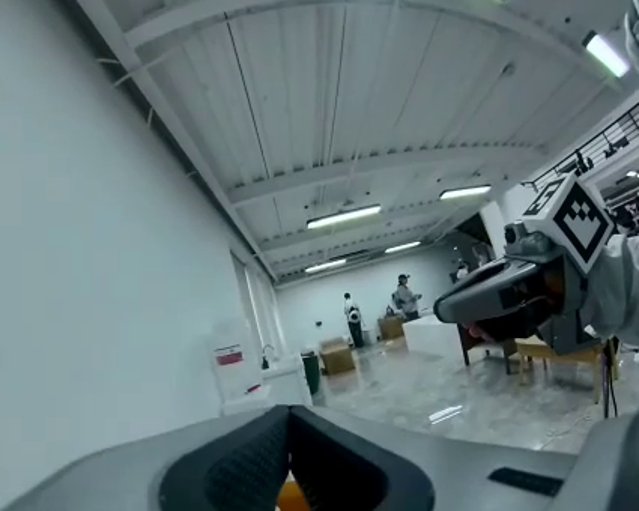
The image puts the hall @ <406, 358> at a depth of 3.80 m.
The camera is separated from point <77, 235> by 0.49 m.
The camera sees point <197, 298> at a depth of 1.32 m.
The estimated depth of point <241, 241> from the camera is 3.46 m.
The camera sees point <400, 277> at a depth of 4.80 m.
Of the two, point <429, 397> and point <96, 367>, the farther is point <429, 397>.
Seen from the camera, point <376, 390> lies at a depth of 2.76 m.
